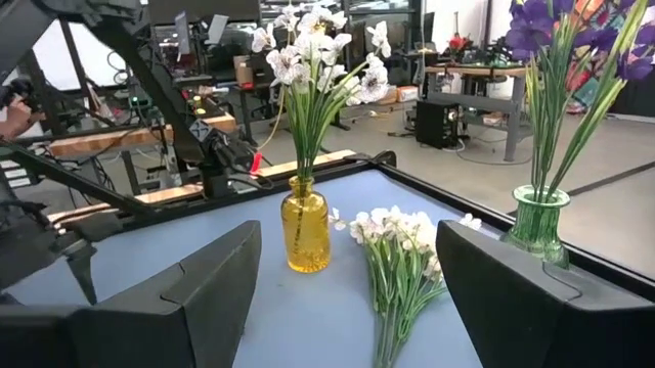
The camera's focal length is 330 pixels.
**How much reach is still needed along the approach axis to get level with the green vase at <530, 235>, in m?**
0.196 metres ahead.

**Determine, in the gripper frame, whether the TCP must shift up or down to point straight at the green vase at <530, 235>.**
You'd move down.

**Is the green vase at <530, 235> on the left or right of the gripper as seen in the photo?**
Hmm, right.

